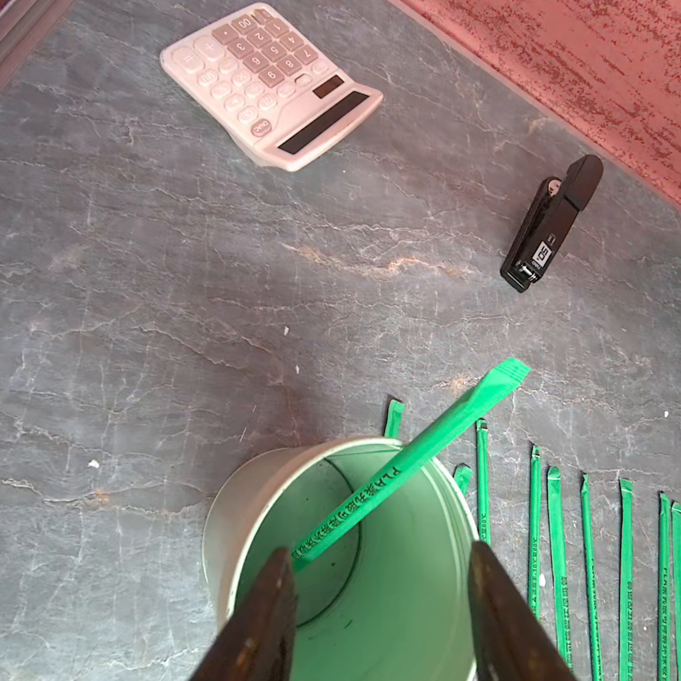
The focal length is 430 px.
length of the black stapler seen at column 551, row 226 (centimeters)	15
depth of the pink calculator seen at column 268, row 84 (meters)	0.35
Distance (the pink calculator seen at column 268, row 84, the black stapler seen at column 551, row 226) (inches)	11
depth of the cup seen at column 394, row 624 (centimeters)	22
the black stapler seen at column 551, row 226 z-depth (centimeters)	42
